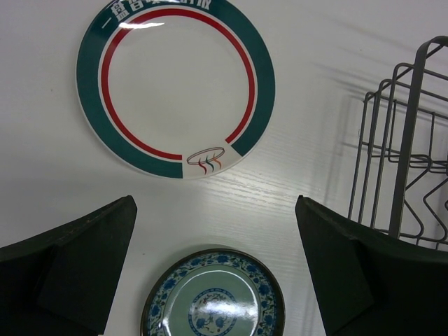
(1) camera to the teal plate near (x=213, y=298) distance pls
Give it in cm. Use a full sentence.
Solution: The distance between the lens and the teal plate near (x=213, y=298) is 29.1 cm.
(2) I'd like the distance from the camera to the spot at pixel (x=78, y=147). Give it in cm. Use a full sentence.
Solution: The spot at pixel (x=78, y=147) has a depth from the camera of 26.8 cm.
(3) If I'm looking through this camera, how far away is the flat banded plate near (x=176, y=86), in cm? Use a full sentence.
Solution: From the look of it, the flat banded plate near (x=176, y=86) is 29.0 cm from the camera.
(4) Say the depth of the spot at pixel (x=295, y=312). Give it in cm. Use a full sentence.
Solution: Relative to the camera, the spot at pixel (x=295, y=312) sits at a depth of 31.3 cm.
